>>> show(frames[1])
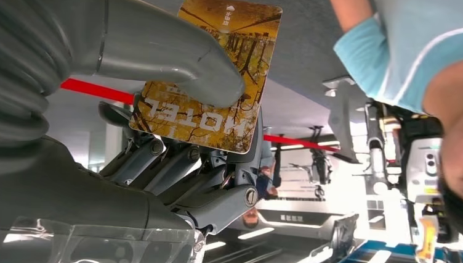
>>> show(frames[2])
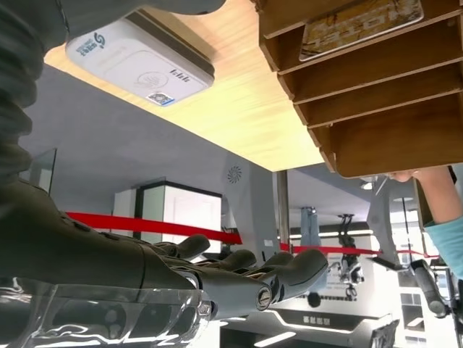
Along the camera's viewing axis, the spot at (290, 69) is 20cm out.
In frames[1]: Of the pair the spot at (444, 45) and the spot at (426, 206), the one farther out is the spot at (426, 206).
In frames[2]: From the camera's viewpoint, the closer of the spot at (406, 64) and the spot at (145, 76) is the spot at (406, 64).
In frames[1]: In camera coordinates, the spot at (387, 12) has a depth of 56cm.
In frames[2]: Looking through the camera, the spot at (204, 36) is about 30cm away.
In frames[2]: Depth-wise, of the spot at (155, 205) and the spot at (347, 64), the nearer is the spot at (347, 64).
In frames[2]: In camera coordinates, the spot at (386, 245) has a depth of 333cm.
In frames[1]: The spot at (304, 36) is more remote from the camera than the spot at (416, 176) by 70cm.
